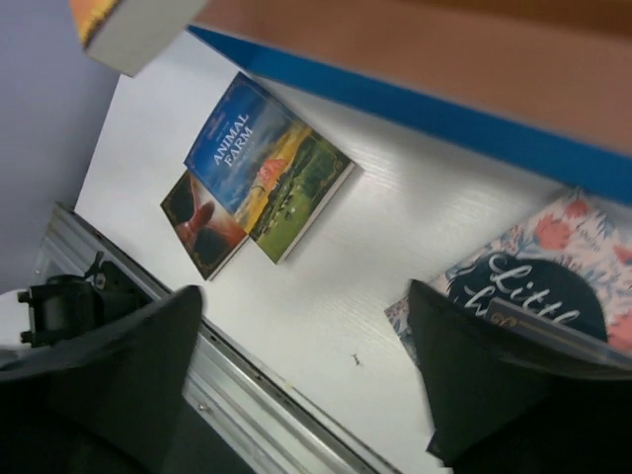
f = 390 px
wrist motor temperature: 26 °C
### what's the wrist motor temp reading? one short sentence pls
The wrist motor is at 26 °C.

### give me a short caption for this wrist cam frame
Gripper above books on a white surface

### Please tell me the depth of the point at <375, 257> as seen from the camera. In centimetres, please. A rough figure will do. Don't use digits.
forty-one centimetres

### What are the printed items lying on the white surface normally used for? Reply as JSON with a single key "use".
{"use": "reading"}

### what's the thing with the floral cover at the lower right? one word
Book

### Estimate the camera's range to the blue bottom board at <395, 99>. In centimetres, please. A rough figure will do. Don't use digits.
forty centimetres

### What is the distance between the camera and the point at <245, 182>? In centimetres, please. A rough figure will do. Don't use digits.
forty-seven centimetres

